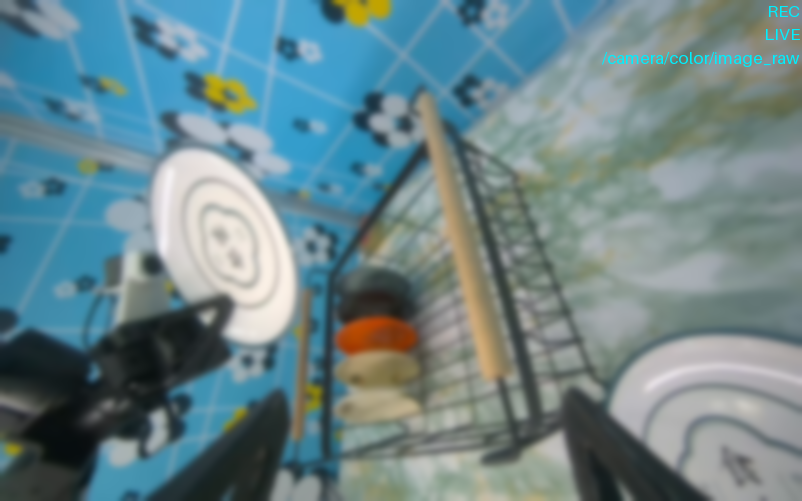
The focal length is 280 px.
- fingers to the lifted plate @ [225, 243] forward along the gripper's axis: 19.2 centimetres.
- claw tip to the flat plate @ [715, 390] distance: 23.8 centimetres.
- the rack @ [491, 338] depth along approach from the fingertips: 6.1 centimetres.
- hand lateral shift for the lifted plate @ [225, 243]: 19.7 centimetres to the left.
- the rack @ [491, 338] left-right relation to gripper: Right.
